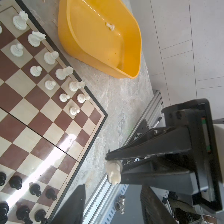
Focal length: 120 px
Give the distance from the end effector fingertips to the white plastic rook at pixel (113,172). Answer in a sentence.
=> Measured at the fingertips, my distance to the white plastic rook at pixel (113,172) is 0.8 inches.
